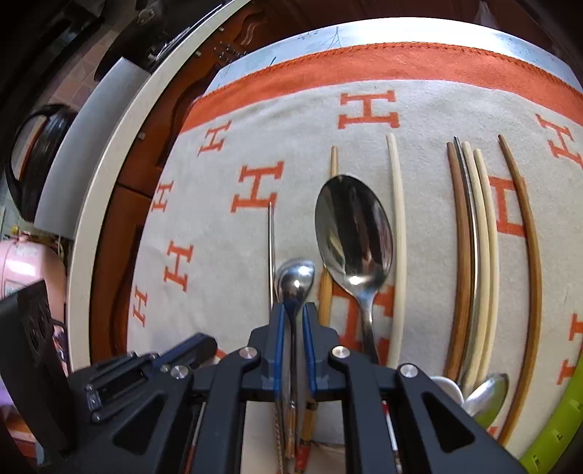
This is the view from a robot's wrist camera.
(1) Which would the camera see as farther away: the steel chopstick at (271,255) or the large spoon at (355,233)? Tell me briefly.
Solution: I'd go with the steel chopstick.
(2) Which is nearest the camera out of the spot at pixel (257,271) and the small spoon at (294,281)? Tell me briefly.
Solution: The nearer one is the small spoon at (294,281).
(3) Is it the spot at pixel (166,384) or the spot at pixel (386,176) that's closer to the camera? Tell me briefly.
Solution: That's the spot at pixel (166,384).
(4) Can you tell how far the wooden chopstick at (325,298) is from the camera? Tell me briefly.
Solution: About 123 millimetres from the camera.
